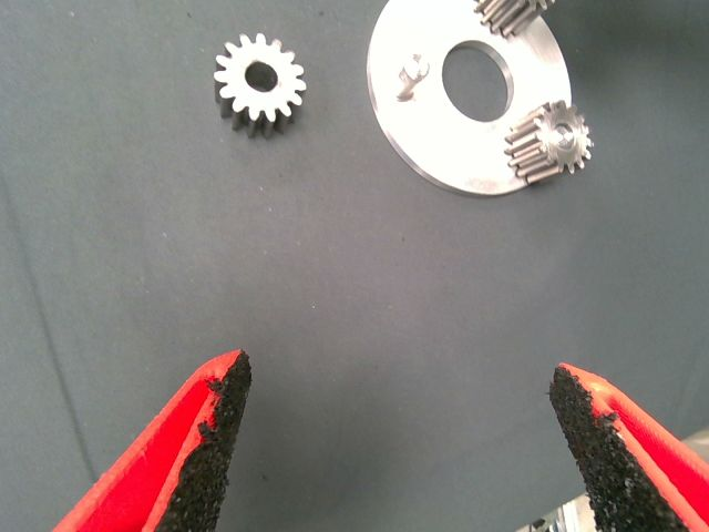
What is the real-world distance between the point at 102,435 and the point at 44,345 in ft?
0.152

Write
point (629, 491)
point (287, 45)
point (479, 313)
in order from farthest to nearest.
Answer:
point (479, 313)
point (287, 45)
point (629, 491)

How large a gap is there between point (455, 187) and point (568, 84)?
11.4cm

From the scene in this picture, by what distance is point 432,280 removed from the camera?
0.243 metres

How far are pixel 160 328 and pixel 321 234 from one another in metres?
0.090

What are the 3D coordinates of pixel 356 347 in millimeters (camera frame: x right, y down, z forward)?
(-3, 40, 227)

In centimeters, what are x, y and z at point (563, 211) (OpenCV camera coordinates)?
(12.9, -3.8, 27.5)

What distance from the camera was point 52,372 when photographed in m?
0.184

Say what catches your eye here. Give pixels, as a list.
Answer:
- loose gear (260, 91)

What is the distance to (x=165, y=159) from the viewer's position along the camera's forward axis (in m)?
0.204

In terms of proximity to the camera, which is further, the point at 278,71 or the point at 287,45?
the point at 287,45

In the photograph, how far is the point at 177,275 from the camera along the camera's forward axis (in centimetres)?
20.2

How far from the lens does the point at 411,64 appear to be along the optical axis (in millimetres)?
218

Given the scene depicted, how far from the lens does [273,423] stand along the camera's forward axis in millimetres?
212

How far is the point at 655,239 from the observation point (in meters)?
0.298

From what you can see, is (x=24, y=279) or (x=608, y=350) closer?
(x=24, y=279)

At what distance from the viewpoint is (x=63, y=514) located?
18.2cm

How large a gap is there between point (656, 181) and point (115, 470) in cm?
35.5
